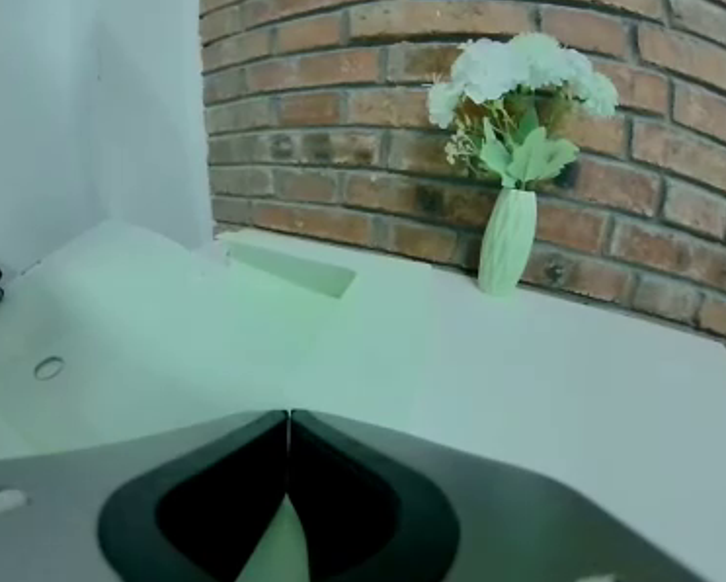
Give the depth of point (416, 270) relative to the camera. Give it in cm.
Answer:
41.0 centimeters
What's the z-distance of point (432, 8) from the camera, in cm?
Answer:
27.9 centimeters
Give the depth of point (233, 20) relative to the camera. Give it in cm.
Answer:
34.7 centimeters
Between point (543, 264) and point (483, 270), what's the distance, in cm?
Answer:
9.3 centimeters
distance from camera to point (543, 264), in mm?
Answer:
372 millimeters
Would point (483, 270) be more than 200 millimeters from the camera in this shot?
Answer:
yes
